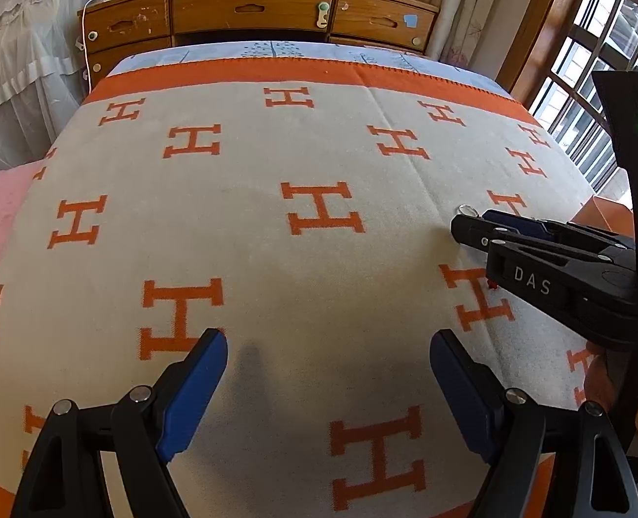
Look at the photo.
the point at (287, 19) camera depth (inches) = 27.2
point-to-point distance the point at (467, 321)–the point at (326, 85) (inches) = 10.6
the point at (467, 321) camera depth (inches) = 6.2
